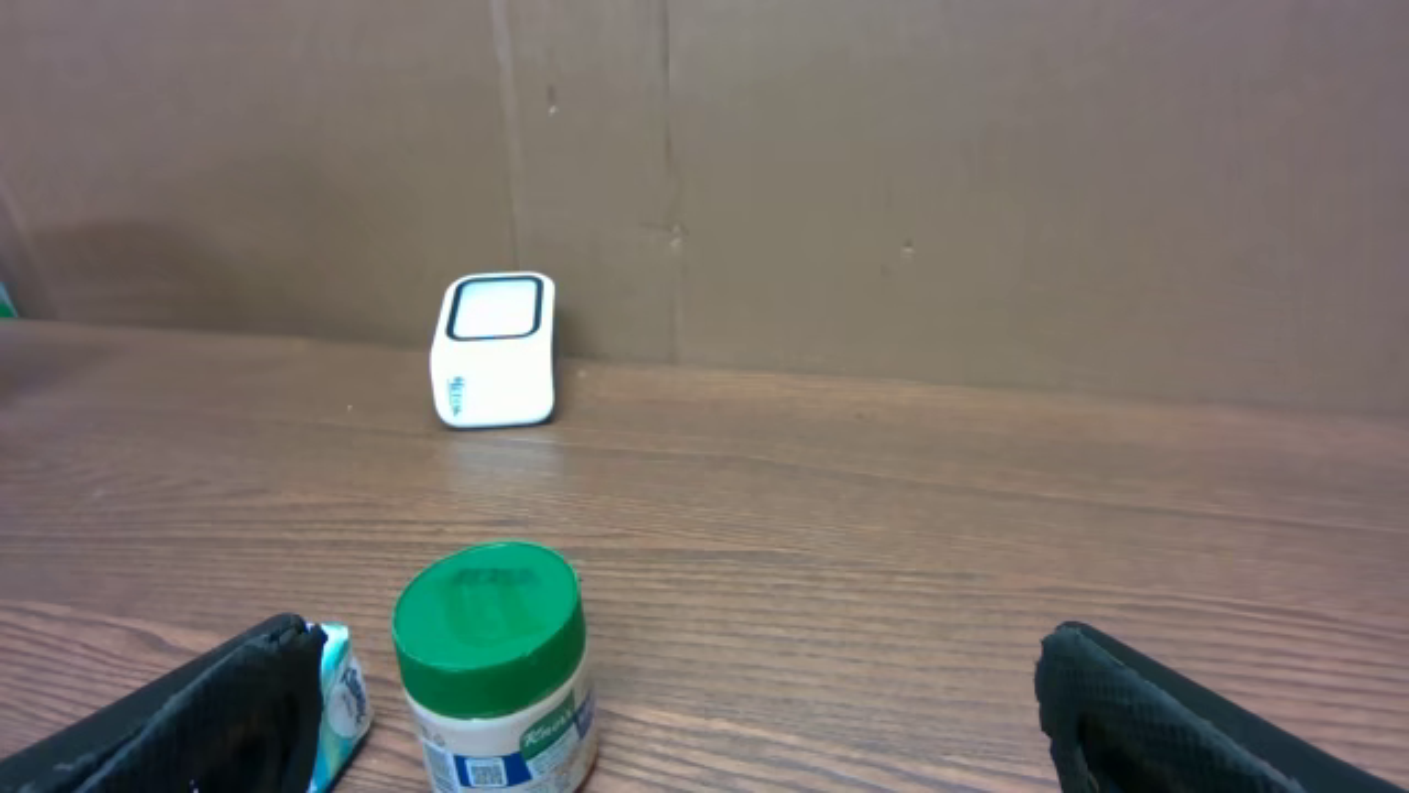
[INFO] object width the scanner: 92 millimeters.
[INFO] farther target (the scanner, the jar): The scanner.
